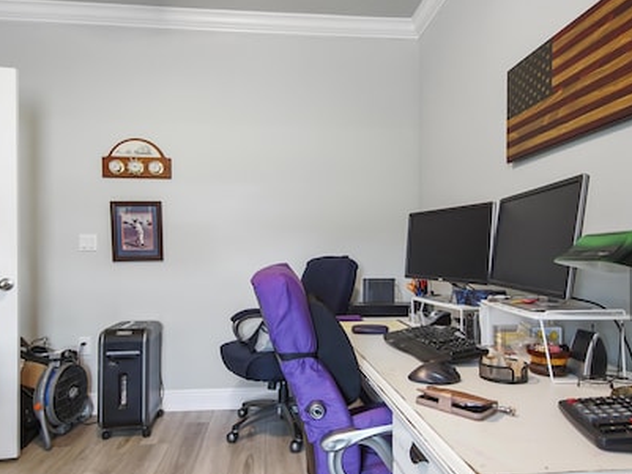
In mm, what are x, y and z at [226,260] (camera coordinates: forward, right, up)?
(2767, -649, -176)

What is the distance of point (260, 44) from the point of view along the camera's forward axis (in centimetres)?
284

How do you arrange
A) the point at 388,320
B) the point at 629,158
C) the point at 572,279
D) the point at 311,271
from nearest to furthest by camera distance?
the point at 572,279
the point at 629,158
the point at 388,320
the point at 311,271

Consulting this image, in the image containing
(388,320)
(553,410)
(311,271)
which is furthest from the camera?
(311,271)

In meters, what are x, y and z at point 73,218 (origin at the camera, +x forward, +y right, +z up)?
(2.66, -1.68, 0.12)

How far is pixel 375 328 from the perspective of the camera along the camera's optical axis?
1.69 meters

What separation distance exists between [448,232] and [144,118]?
2212mm

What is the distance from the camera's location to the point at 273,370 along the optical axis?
85.5 inches

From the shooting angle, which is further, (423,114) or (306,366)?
(423,114)

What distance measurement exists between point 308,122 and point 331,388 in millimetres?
2177

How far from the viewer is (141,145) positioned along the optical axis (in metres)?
2.72

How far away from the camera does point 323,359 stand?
3.86 ft

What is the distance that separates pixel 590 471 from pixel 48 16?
11.7 feet

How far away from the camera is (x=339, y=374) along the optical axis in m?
1.17

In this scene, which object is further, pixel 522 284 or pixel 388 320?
pixel 388 320

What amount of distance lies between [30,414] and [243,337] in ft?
4.28

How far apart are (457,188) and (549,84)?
2.74 feet

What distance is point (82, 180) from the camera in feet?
8.76

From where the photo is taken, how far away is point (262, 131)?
2817mm

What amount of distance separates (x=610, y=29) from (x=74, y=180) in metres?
2.96

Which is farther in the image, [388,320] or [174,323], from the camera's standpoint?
[174,323]

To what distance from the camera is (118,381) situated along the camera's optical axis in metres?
2.30

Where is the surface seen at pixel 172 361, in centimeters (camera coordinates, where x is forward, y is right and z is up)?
(268, -102, -89)
